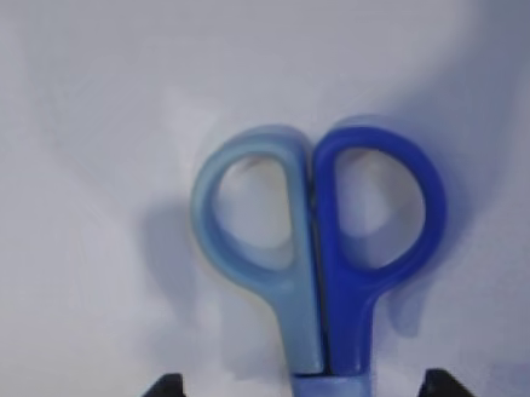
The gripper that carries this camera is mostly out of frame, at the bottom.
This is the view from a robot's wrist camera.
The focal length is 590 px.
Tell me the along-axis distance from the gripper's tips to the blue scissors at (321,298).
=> About 0.018 metres
